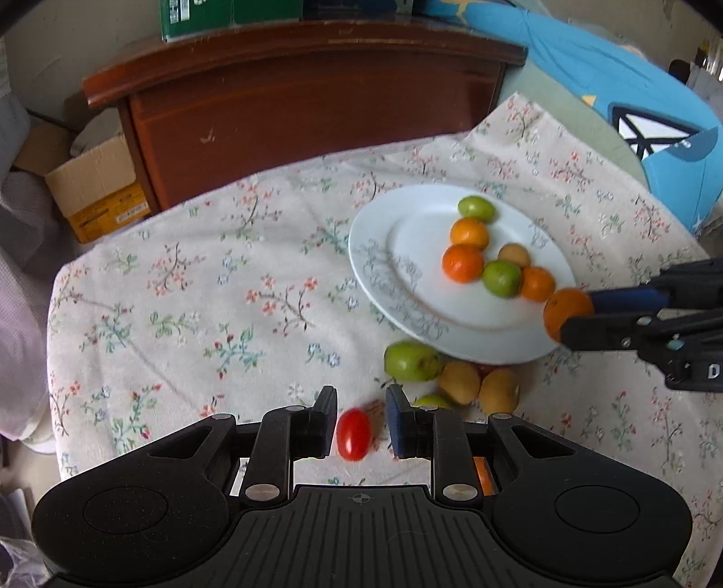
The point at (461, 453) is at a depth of 8 centimetres.
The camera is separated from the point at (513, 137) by 38 centimetres.
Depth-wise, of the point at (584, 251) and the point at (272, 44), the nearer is the point at (272, 44).
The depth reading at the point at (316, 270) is 26 centimetres.
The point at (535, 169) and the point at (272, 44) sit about 36 centimetres from each other.
